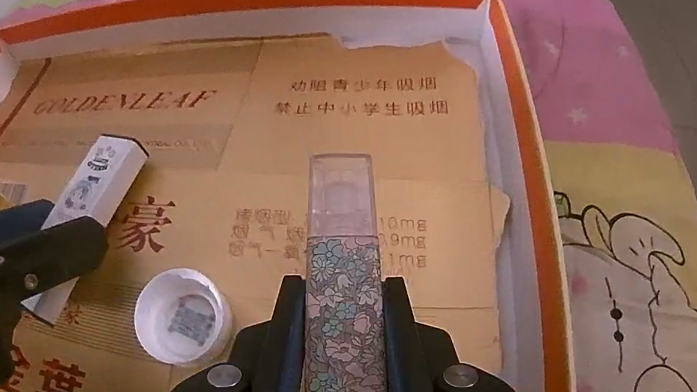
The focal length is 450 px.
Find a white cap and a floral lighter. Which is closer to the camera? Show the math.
White cap: at (183, 323), depth: about 12.9 cm
Floral lighter: at (345, 375), depth: about 10.0 cm
Compare the depths: 10.0 < 12.9
Answer: floral lighter
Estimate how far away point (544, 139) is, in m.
0.172
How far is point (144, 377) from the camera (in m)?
0.124
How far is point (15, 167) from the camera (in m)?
0.176
